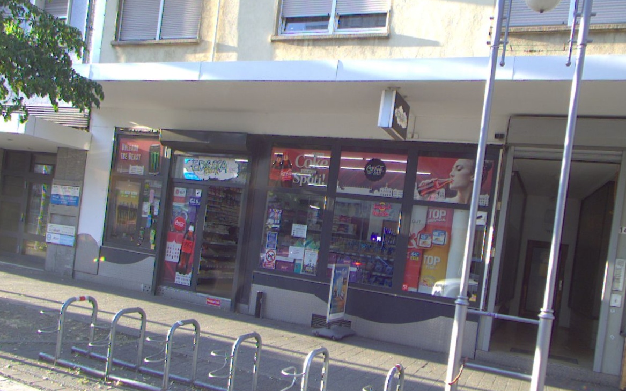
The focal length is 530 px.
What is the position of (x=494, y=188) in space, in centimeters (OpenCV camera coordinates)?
(279, -10, 810)

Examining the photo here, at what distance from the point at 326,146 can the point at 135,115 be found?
4528 millimetres

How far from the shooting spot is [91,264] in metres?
11.5

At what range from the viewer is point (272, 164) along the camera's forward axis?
390 inches

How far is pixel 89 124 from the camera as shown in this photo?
39.1 feet

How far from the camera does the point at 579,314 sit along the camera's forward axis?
1134cm

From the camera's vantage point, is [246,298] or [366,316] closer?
[366,316]

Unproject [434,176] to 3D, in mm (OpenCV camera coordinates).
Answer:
(1970, -290, 8638)

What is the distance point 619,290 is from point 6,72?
28.9 feet

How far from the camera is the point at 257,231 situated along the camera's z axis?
9.87m

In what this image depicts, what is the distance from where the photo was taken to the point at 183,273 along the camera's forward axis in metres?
10.5

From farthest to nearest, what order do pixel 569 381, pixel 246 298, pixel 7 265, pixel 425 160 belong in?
1. pixel 7 265
2. pixel 246 298
3. pixel 425 160
4. pixel 569 381

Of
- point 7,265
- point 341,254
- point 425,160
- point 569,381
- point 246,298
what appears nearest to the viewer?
point 569,381

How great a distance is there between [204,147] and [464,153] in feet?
15.7

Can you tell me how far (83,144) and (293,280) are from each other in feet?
18.7

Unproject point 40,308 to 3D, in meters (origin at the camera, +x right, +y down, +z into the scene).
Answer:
(-4.14, 1.66, 8.04)

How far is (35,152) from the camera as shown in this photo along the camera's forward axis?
539 inches

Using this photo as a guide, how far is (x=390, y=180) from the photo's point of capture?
893 centimetres

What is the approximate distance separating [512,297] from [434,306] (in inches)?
217

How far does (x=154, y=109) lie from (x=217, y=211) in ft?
16.2

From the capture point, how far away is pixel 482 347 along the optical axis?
26.2 ft

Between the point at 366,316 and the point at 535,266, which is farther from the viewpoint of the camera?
the point at 535,266

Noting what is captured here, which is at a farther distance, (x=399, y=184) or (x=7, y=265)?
(x=7, y=265)
